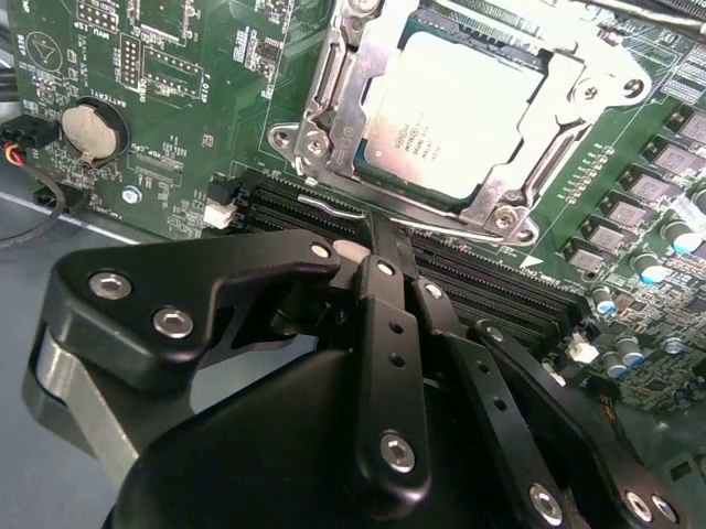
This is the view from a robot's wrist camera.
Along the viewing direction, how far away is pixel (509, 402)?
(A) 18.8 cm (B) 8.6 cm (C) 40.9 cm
(B)
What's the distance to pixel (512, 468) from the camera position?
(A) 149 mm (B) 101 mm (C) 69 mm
(C)
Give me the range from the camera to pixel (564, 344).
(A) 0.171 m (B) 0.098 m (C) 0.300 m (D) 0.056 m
(A)
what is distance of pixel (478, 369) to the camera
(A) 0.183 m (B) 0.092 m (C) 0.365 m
(B)
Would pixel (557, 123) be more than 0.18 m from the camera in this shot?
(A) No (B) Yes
(A)
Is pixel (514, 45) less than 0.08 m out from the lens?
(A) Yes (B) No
(B)
